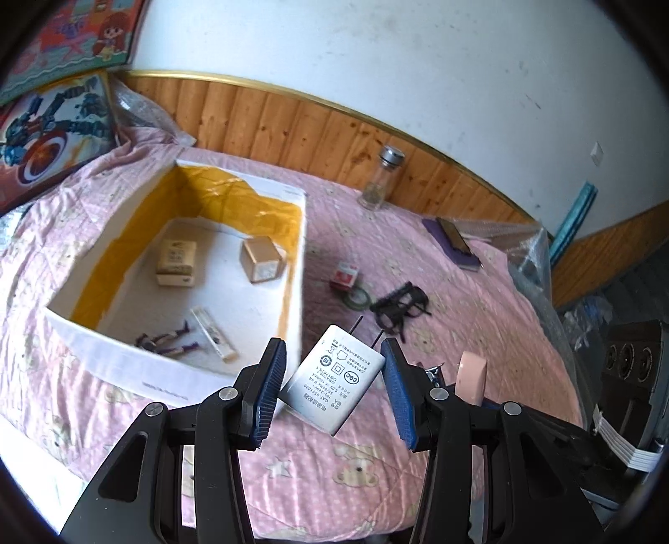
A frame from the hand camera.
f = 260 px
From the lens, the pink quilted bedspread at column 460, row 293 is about 580 mm away.
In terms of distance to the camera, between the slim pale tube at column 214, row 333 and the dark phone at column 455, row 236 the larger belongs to the dark phone.
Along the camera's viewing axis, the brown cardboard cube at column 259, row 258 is 350 mm out.
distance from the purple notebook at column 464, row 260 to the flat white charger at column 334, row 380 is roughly 722 mm
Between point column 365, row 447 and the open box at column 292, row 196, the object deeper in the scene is the open box at column 292, row 196.
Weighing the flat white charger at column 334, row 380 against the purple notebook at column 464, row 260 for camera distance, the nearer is the flat white charger.
